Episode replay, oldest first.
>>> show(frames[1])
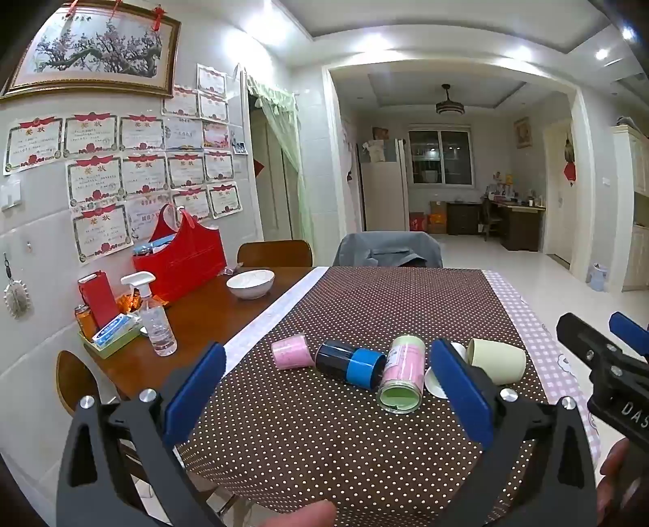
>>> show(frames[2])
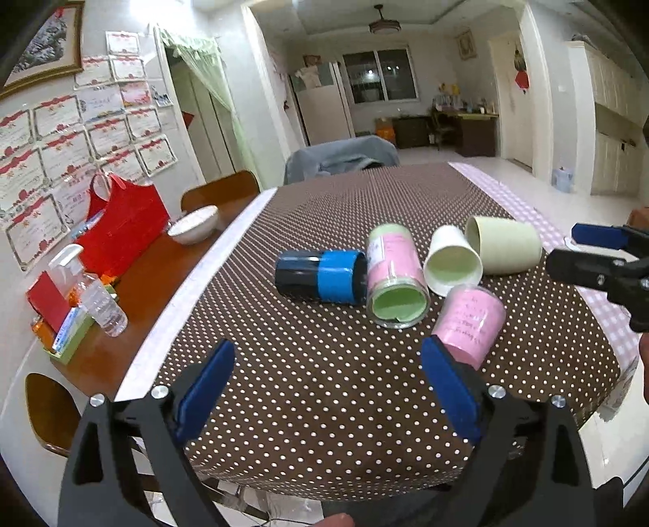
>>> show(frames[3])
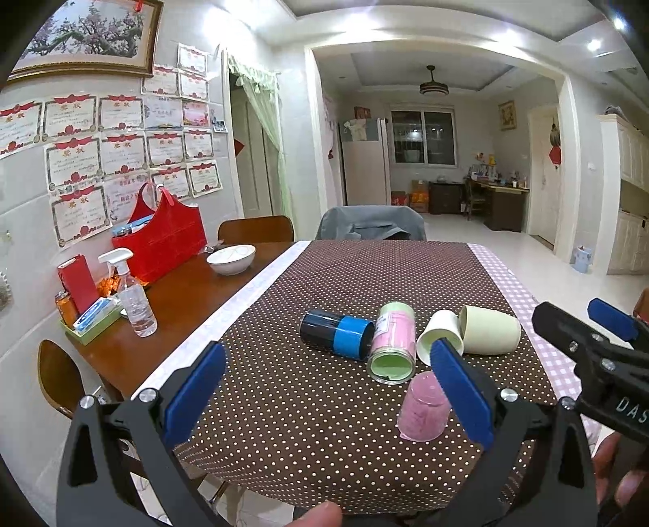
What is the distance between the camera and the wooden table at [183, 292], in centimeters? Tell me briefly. It's about 66 centimetres away.
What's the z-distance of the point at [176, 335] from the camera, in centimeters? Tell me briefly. About 46 centimetres.
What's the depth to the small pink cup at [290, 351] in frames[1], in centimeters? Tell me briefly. Somewhere near 43 centimetres.
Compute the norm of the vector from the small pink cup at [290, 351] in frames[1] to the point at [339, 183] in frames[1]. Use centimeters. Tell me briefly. That's roughly 227 centimetres.
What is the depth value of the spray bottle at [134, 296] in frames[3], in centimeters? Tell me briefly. 44 centimetres.
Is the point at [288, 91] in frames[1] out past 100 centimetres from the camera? Yes
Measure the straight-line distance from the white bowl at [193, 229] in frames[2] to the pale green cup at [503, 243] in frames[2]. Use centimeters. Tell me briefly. Roughly 67 centimetres.
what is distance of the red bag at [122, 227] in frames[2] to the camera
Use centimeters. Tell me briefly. It's roughly 64 centimetres from the lens.
